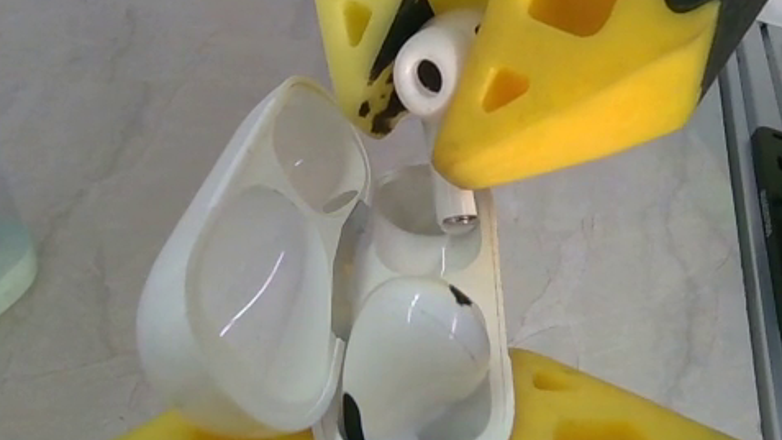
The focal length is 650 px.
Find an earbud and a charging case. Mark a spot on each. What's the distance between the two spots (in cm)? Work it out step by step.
Earbud: at (418, 347), depth ~ 6.3 cm
Charging case: at (248, 284), depth ~ 6.5 cm
Offset in the image plane ~ 1.8 cm
Depth offset = 6.5 - 6.3 = 0.2 cm
Straight-line distance = sqrt(offset in the image plane**2 + depth offset**2) = sqrt(1.8**2 + 0.2**2) = 1.8 cm
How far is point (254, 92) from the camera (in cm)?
43.6
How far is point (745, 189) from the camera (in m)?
0.45
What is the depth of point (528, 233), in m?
0.38
